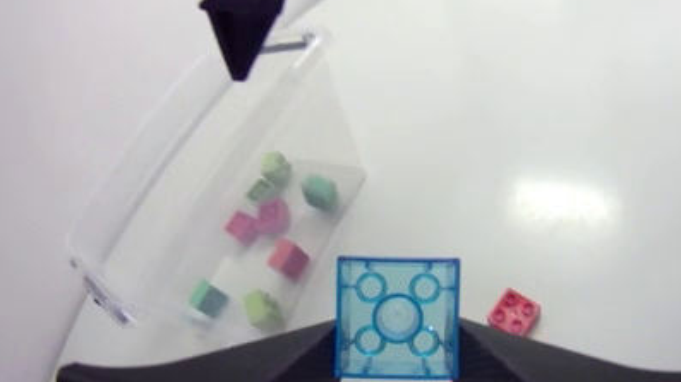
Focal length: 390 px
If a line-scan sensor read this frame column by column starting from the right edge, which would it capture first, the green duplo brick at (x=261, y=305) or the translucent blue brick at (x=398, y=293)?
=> the translucent blue brick
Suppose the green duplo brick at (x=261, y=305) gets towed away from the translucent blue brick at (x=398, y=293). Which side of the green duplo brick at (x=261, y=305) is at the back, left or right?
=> right
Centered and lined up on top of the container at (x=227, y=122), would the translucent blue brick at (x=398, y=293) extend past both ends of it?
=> no
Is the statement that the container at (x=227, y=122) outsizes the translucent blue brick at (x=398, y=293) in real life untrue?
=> no
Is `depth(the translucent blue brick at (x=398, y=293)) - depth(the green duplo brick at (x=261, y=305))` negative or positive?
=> negative
